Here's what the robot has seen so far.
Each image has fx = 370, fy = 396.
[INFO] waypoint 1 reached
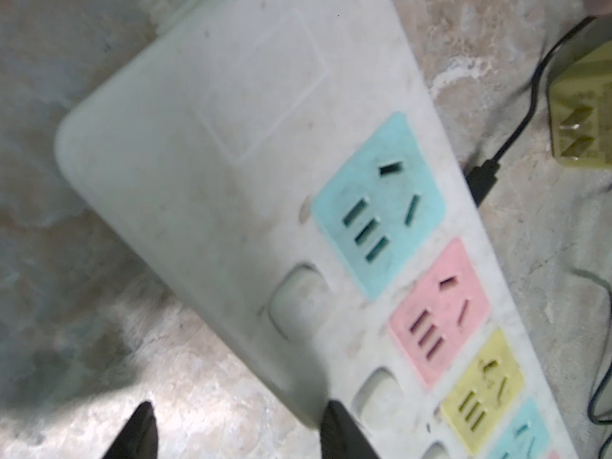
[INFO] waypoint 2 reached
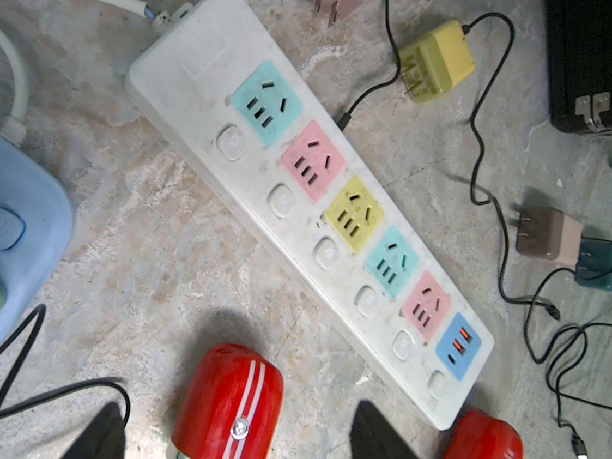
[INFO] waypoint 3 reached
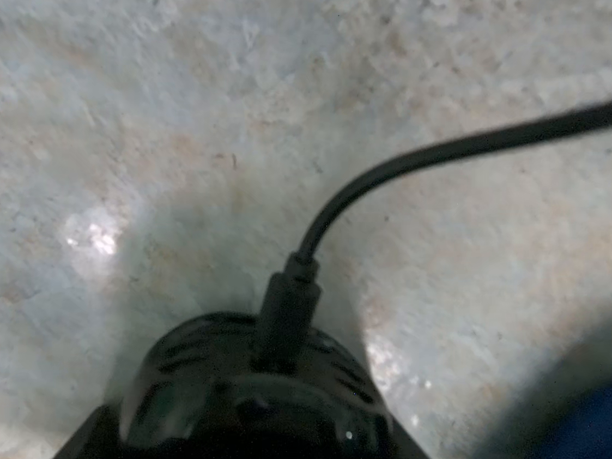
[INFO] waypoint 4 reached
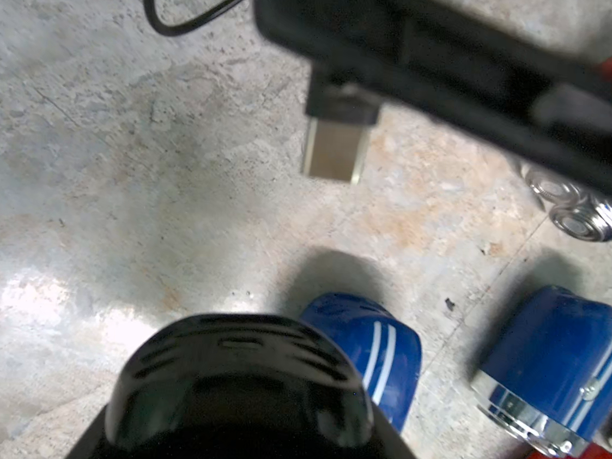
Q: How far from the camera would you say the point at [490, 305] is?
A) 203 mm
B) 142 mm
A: A) 203 mm
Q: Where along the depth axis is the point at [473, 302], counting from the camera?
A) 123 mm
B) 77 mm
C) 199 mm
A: C) 199 mm
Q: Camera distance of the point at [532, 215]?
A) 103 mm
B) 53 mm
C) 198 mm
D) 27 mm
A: C) 198 mm
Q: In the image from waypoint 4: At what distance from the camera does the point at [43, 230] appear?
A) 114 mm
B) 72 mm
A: A) 114 mm
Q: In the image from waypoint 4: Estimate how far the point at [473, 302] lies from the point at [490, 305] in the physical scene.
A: 10 mm.
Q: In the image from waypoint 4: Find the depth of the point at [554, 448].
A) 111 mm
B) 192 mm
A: B) 192 mm
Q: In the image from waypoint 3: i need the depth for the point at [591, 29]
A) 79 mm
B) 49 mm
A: A) 79 mm
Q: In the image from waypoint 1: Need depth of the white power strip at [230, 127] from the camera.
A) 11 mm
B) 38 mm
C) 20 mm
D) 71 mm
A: D) 71 mm
